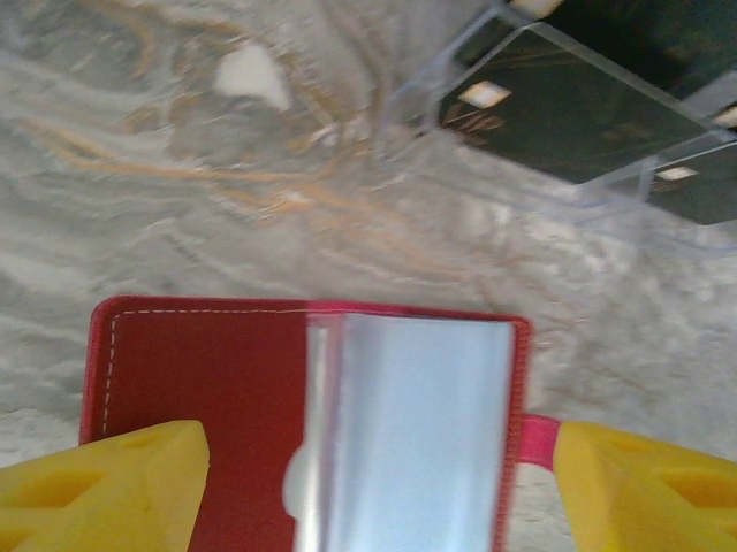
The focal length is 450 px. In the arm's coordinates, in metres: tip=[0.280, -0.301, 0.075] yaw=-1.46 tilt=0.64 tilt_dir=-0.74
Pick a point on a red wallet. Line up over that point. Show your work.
Red wallet: pixel (221, 362)
Where the gripper would land: (305, 390)
Gap right in the picture ≈ -0.024 m
Gap up in the picture ≈ 0.012 m
Picture right, in the arm's axes = (cos(yaw), sin(yaw)) = (cos(-1.46), sin(-1.46)) = (0.111, -0.994)
Picture up, in the arm's axes = (-sin(yaw), cos(yaw)) = (0.994, 0.111)
Move = gap right * picture right + gap up * picture up = -0.024 * (0.111, -0.994) + 0.012 * (0.994, 0.111) = (0.009, 0.025) m
New position = tip + move = (0.280, -0.301) + (0.009, 0.025) = (0.289, -0.276) m
Distance to move = sqrt(0.009^2 + 0.025^2) = 0.027 m
Lined up before the move (within 0.02 m)? 0.027 >= 0.02, so no
